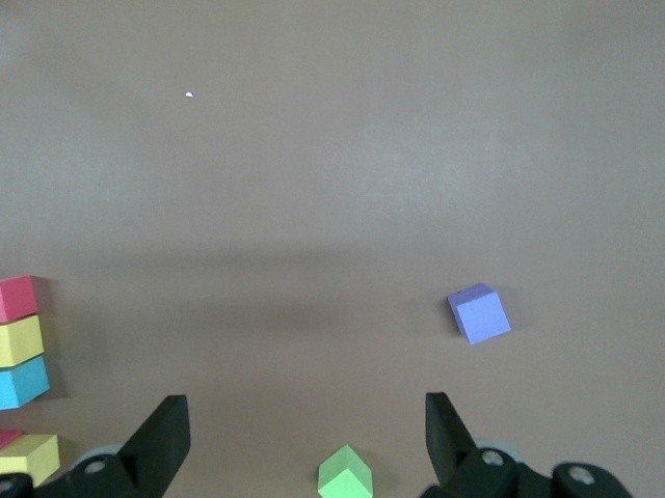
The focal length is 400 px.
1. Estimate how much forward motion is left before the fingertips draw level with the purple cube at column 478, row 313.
37.4cm.
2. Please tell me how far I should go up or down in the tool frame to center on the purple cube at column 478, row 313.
7.0cm down.
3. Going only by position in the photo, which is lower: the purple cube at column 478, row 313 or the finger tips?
The finger tips.
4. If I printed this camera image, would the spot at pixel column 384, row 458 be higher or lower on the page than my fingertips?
Lower.
